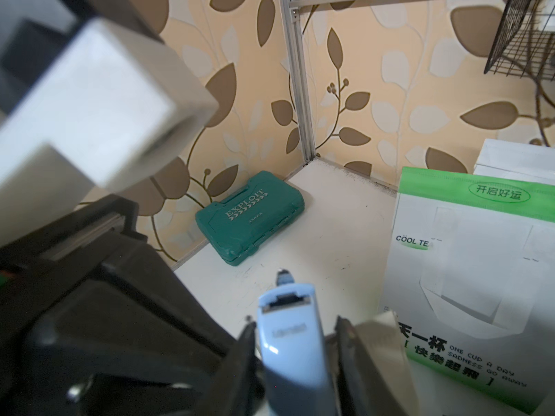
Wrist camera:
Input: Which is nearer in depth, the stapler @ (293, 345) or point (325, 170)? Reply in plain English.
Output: The stapler @ (293, 345) is closer to the camera.
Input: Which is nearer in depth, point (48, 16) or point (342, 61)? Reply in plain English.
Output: Point (48, 16) is closer to the camera.
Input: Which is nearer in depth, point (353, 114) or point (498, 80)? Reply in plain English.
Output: Point (498, 80) is closer to the camera.
